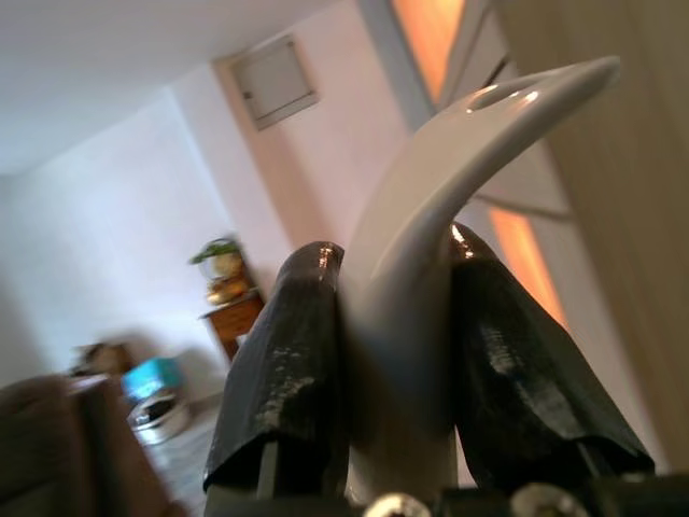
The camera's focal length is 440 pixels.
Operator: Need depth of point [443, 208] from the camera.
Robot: 6 cm
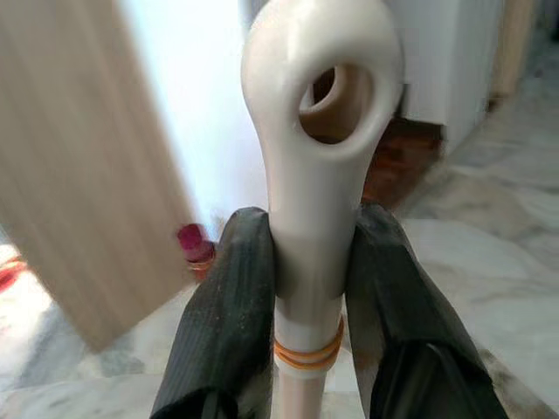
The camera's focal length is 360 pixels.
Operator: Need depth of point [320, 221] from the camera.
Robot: 7 cm
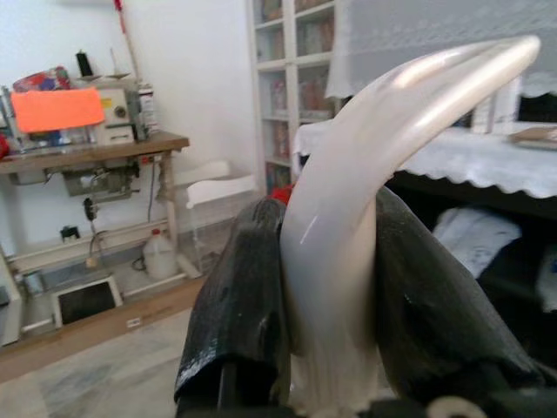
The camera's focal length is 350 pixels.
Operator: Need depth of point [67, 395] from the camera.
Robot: 108 cm
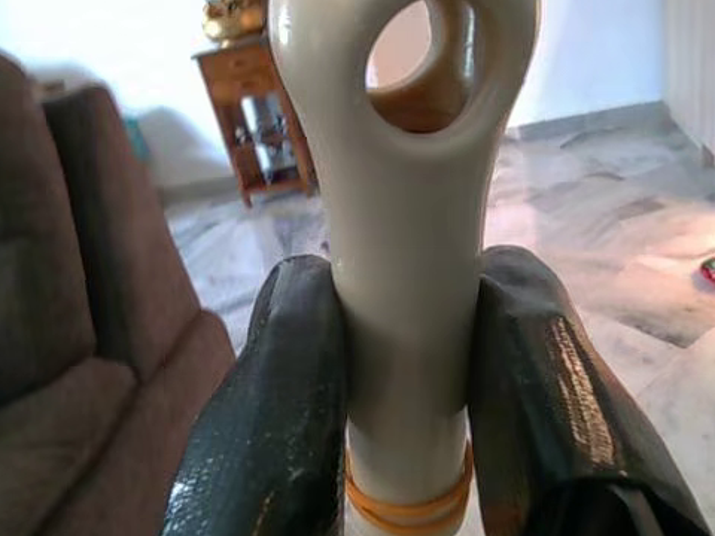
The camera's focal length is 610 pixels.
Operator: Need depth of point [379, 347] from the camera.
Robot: 8 cm
